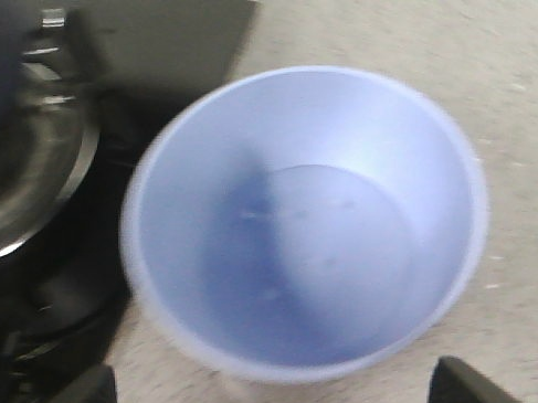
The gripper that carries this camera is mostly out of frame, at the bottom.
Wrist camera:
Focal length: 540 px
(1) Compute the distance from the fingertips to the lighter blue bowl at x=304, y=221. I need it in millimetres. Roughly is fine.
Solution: 185
